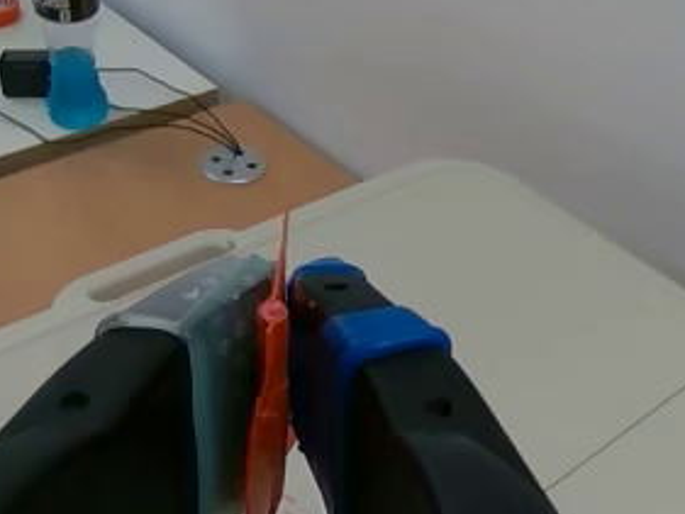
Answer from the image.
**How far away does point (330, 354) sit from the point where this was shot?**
Somewhere near 4 in.

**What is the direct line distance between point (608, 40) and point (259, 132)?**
approx 20 in

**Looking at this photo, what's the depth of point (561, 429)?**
It's roughly 21 in from the lens.

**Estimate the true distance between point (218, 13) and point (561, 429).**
33 in or so.

